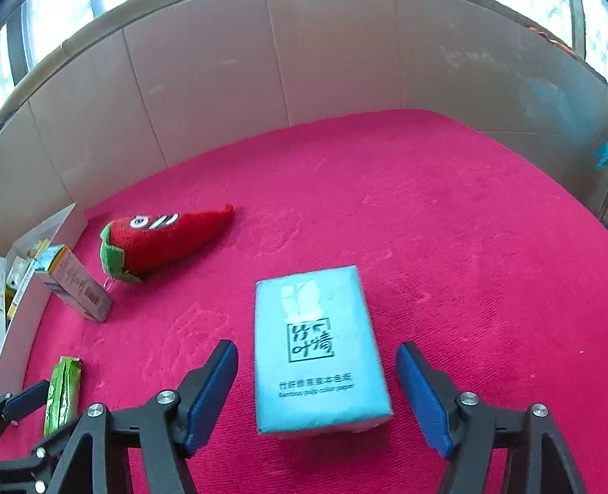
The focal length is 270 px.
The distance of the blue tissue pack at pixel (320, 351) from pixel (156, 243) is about 5.8 in.
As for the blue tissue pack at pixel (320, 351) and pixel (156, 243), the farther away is pixel (156, 243).
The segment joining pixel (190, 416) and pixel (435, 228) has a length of 7.3 in.
